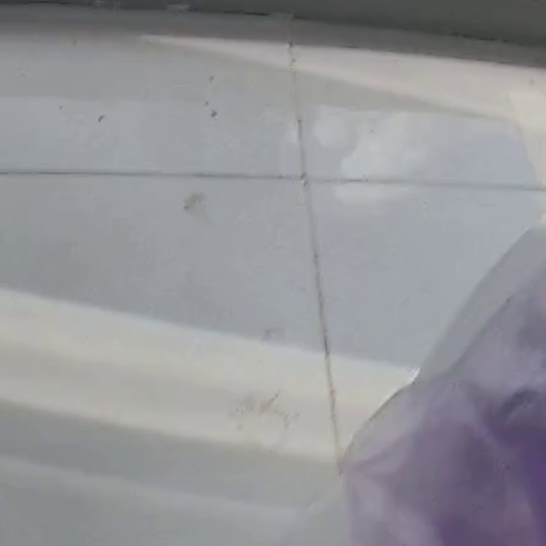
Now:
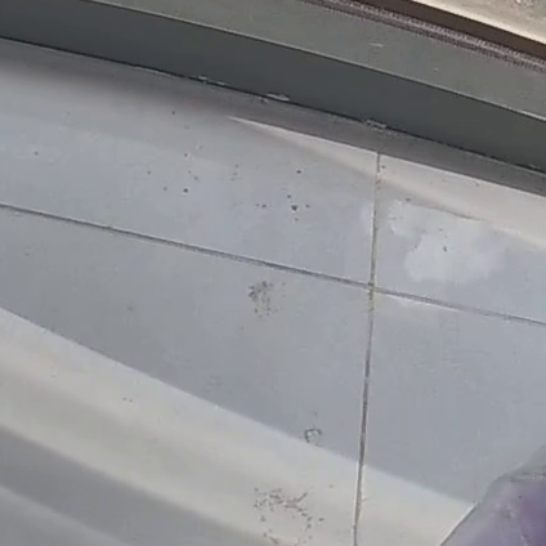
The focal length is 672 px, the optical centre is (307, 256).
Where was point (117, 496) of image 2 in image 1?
[92, 433]
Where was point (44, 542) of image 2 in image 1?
[29, 495]
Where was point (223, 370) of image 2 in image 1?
[172, 287]
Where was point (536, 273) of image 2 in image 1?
[468, 137]
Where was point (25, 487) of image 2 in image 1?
out of view
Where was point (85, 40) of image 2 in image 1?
out of view
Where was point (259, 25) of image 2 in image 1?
out of view
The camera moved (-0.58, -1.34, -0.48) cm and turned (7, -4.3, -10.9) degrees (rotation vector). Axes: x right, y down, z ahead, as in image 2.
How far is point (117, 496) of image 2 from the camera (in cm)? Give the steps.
In image 1: (92, 433)
Lens distortion: too large to triangulate
Depth by eye ≈ 31.3 cm
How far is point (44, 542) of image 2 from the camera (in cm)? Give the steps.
In image 1: (29, 495)
Lens distortion: too large to triangulate
Depth by eye ≈ 29.3 cm
